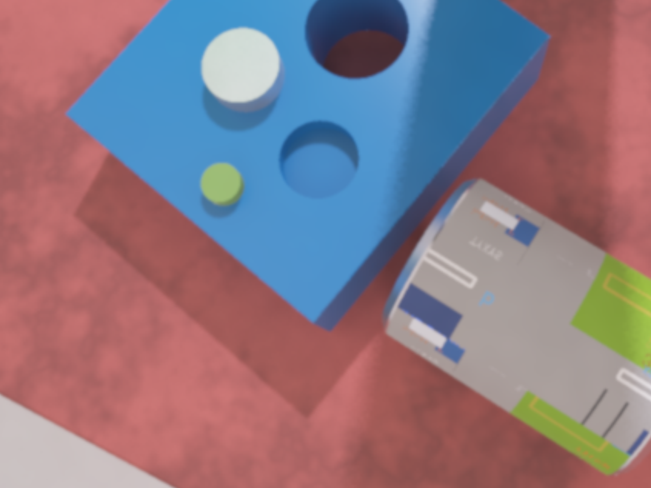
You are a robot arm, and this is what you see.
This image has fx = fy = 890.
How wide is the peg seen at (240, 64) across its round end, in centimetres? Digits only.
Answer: 3.1
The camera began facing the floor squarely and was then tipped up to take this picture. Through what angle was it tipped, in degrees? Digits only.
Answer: 12
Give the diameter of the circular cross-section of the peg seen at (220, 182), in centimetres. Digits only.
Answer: 1.6
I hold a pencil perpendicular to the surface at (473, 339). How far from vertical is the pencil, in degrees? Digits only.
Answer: 37
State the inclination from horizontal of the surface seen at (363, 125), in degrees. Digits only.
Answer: 0
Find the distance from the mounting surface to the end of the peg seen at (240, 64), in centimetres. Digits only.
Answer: 1.3
